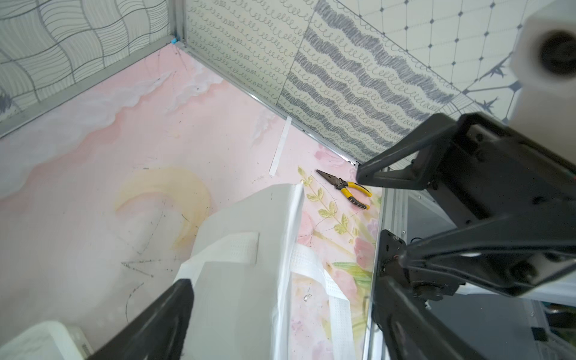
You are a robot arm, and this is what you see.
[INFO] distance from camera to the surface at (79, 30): 37.5 cm
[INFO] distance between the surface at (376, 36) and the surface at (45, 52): 61.6 cm
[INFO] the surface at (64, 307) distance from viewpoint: 26.7 cm
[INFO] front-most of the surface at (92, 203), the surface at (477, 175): The surface at (477, 175)
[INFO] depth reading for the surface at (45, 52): 34.7 cm
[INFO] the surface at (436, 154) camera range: 16.5 cm
